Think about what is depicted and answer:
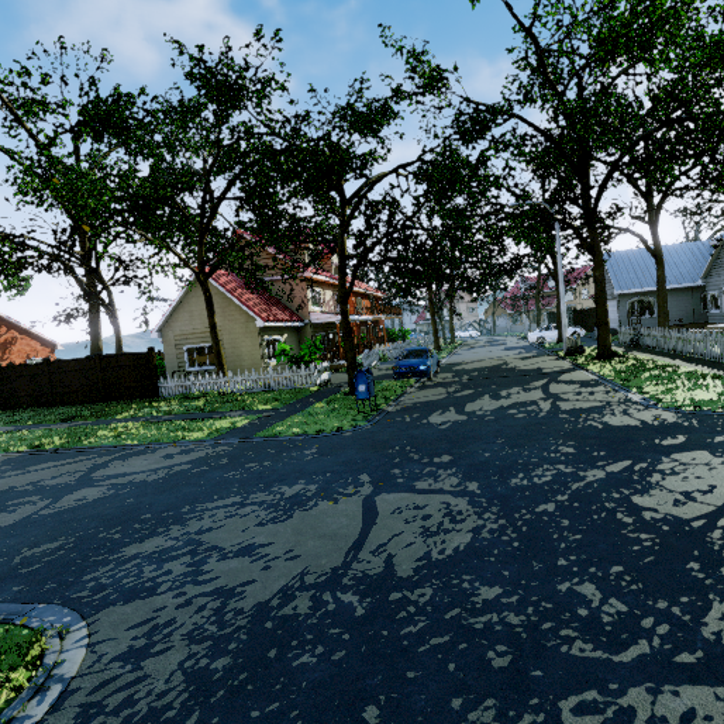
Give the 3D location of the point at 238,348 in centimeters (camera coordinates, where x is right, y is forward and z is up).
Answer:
(-662, 2524, 72)

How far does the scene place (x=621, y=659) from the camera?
9.59 feet

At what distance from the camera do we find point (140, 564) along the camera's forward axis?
17.8 ft

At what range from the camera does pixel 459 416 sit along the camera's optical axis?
11.5 meters

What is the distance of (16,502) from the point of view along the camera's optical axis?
8.64 meters

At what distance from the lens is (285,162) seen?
13.1m

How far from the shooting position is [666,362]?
1625cm

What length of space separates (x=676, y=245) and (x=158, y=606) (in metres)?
41.1

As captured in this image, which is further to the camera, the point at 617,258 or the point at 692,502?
the point at 617,258

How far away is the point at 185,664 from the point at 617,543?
13.2 ft

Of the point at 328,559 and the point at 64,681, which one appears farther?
the point at 328,559

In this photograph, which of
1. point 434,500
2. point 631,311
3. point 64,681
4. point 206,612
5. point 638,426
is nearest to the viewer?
point 64,681

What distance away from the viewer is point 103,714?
3.19 metres

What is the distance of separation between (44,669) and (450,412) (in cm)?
984

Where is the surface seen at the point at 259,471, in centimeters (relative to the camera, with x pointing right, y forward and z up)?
(-188, 866, -206)

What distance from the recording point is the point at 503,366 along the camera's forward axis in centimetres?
2212

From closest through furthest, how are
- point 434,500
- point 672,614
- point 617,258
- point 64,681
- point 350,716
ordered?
point 350,716, point 672,614, point 64,681, point 434,500, point 617,258

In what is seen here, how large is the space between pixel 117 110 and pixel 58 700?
36496 millimetres

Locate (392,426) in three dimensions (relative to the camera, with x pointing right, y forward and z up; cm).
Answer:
(80, 1126, -161)

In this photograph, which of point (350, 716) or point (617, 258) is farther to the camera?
point (617, 258)

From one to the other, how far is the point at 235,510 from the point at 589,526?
475cm

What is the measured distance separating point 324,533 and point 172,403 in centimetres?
1607

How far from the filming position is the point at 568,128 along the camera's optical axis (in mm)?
16173
